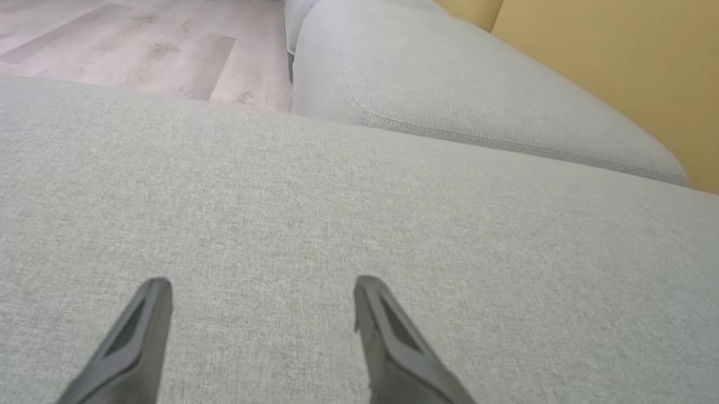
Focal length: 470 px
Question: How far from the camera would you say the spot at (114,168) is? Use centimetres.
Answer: Roughly 28.6 centimetres from the viewpoint.

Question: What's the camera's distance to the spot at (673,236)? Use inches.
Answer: The spot at (673,236) sits about 15.9 inches away.

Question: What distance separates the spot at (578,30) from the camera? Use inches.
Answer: 49.1 inches.

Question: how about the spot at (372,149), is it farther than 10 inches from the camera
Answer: yep

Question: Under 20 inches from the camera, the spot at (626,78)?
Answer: nope

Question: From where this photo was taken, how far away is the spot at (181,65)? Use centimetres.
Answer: Its depth is about 174.6 centimetres.

